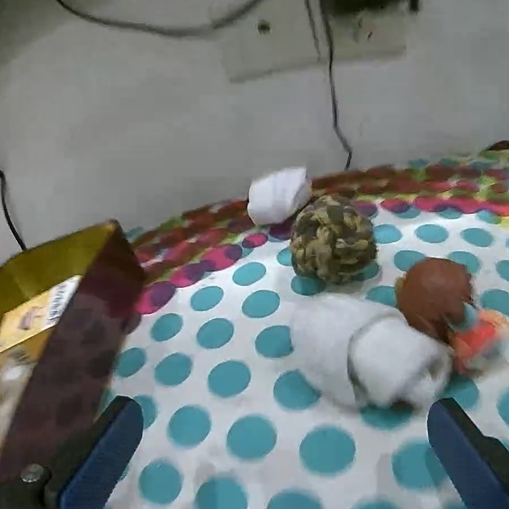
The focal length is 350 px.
To grasp the white cloth at pixel column 279, row 194, the gripper must open about 52 millimeters.
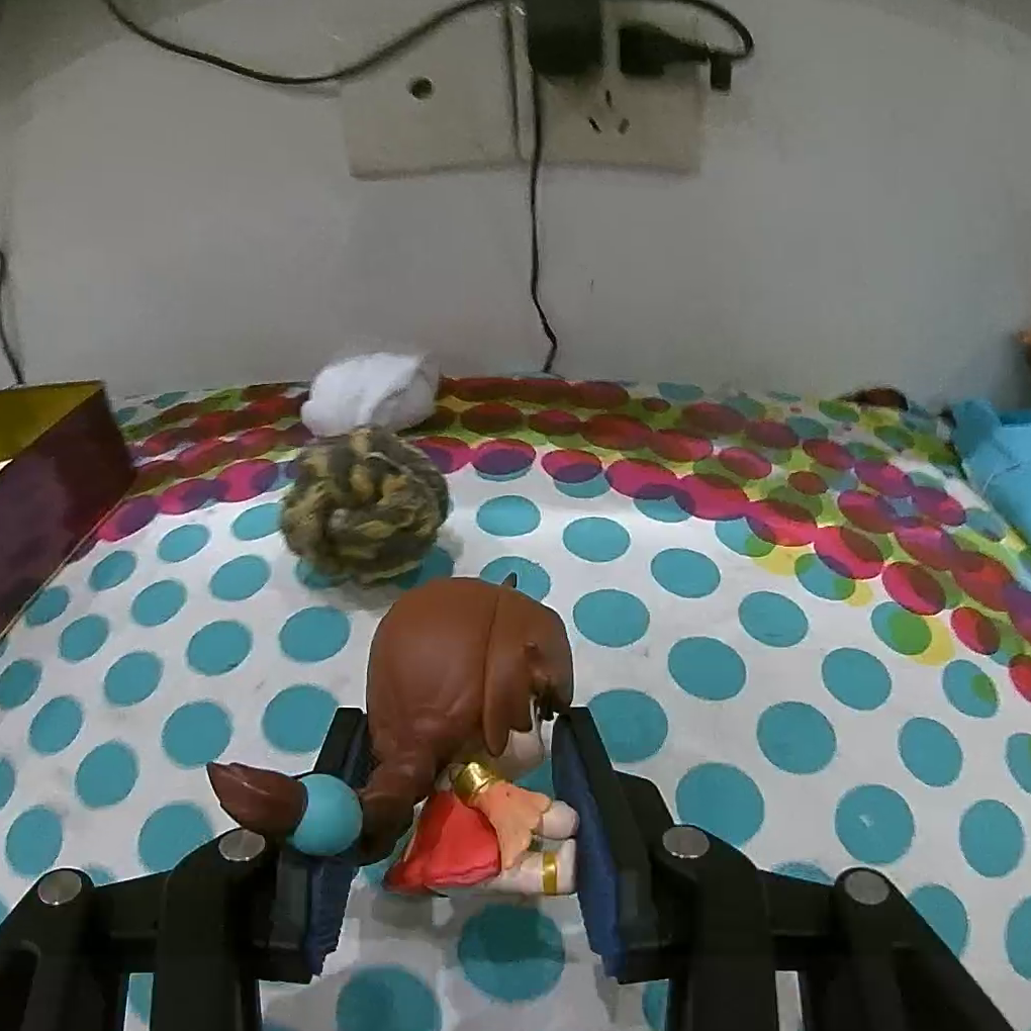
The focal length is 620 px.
To grasp the yellow-and-dark yarn ball, the gripper must open about 48 millimeters.
